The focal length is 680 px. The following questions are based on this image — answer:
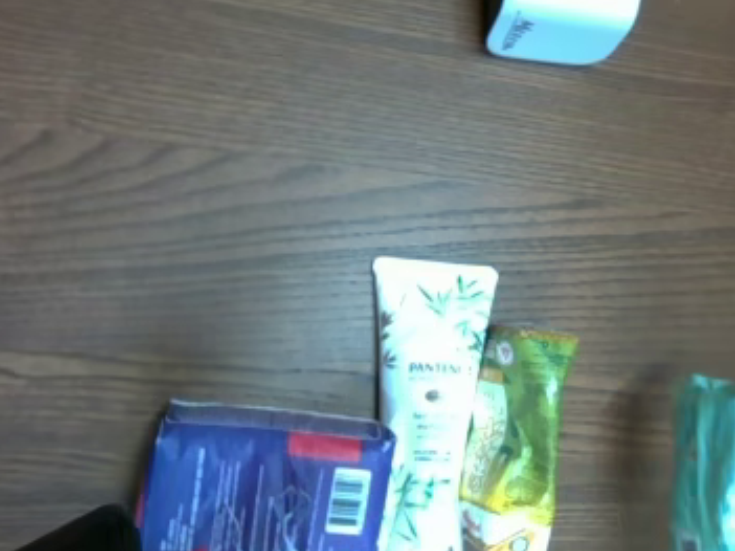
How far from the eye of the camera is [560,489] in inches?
16.71

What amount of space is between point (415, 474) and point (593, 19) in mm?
291

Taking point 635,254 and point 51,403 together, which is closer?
point 51,403

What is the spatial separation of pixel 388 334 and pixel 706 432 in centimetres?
18.9

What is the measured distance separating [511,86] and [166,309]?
0.258 meters

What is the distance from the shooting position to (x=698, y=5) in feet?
1.578

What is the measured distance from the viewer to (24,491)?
1.268ft

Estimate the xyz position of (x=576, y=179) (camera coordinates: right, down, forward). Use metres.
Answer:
(0.143, -0.066, 0.451)

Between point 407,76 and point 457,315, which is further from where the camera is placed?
point 407,76

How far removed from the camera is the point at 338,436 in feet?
1.179

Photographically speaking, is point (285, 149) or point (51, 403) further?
point (285, 149)

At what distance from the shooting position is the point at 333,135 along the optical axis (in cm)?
43.2

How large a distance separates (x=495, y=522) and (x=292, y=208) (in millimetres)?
218

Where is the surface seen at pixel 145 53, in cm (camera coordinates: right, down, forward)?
(-12.4, -12.7, 42.3)

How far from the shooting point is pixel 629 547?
426 millimetres

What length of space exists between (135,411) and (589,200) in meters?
0.310

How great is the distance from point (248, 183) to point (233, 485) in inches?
6.87

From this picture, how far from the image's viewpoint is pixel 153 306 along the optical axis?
0.407 meters

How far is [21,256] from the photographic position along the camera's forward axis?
0.401 meters

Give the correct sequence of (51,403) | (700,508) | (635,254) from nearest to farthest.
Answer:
(700,508)
(51,403)
(635,254)

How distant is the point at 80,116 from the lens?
0.414 m

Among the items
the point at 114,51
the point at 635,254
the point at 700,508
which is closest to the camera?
the point at 700,508

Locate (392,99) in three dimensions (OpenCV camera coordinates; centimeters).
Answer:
(1.8, -11.1, 44.0)
